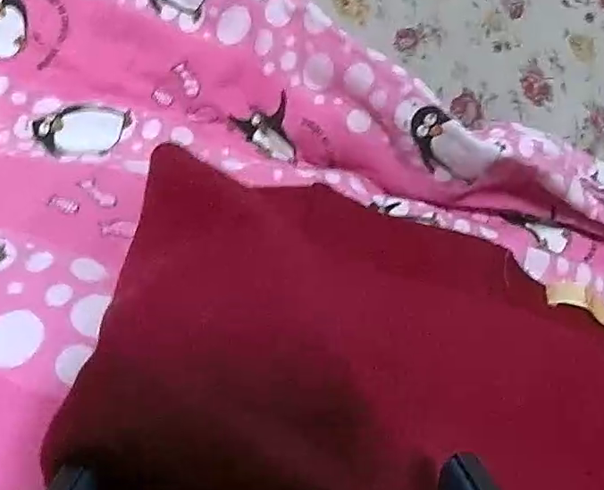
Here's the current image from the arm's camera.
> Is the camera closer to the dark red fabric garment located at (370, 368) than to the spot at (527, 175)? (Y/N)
Y
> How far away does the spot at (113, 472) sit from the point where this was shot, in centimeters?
10.6 centimeters
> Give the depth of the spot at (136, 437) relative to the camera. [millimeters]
108 millimeters
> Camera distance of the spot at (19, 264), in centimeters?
18.1 centimeters
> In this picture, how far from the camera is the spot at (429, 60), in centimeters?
34.7 centimeters
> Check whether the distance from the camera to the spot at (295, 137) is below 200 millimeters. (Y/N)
N
